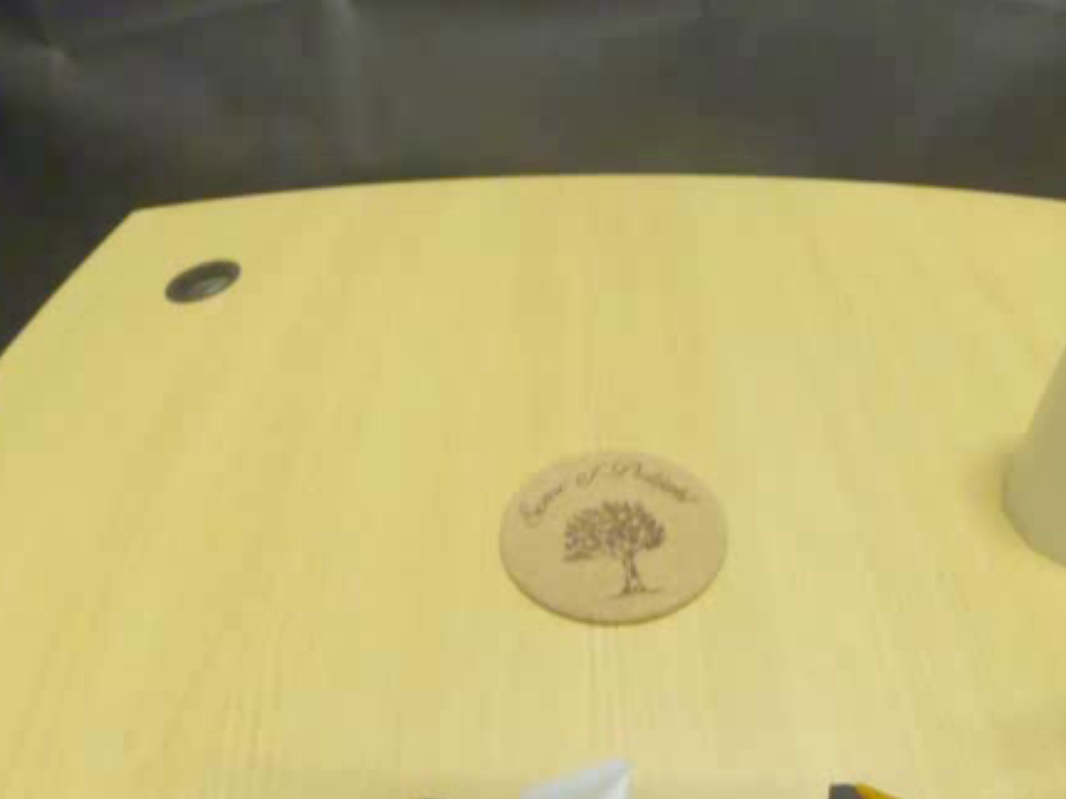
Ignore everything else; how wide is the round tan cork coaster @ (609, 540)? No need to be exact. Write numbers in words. Eleven centimetres.
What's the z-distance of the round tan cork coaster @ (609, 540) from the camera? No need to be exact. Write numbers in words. Thirty-seven centimetres.
